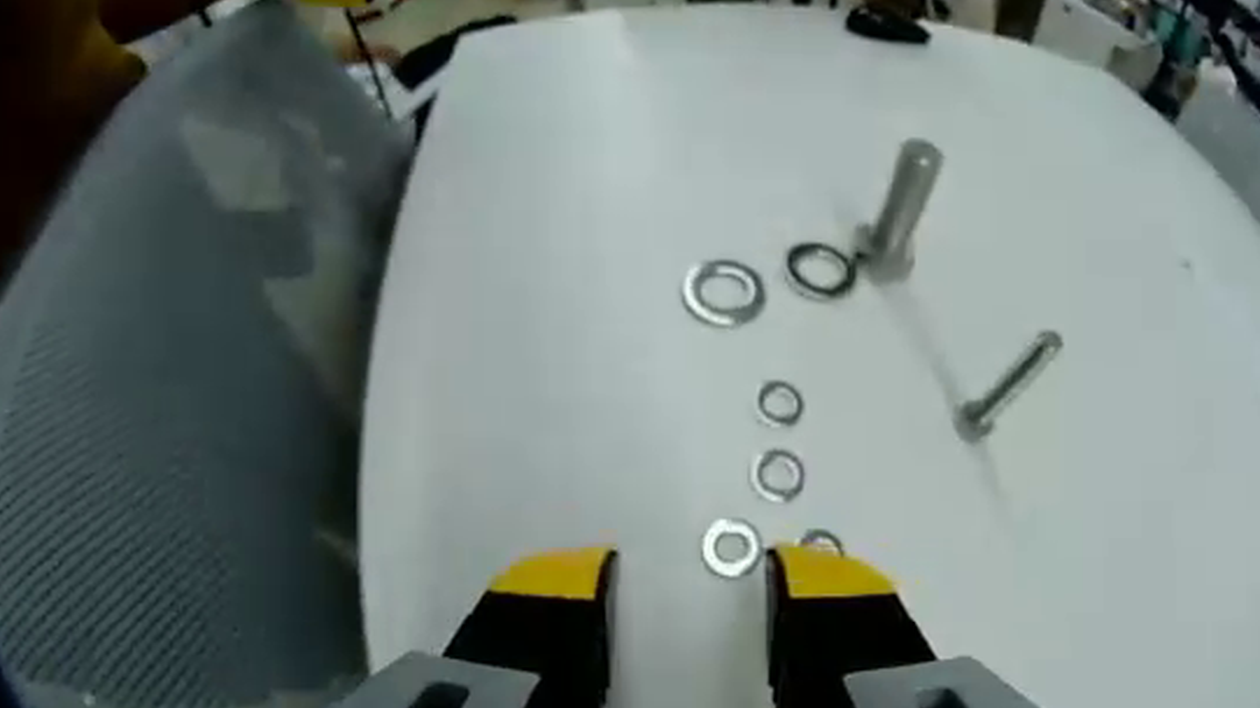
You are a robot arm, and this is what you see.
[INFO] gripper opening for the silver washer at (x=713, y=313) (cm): 3.5
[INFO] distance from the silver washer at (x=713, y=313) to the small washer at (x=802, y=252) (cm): 5.8
